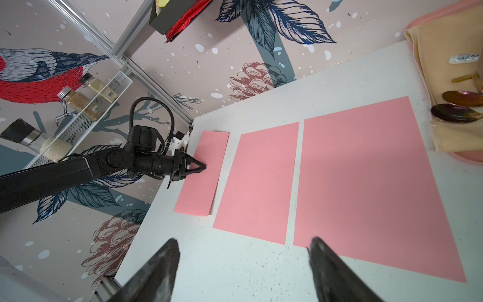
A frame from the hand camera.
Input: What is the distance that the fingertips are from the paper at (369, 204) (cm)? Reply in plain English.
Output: The separation between the fingertips and the paper at (369, 204) measures 28.8 centimetres.
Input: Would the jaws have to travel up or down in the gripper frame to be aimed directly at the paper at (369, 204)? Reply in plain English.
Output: For pointing at the paper at (369, 204), the required vertical shift in the gripper's own frame is down.
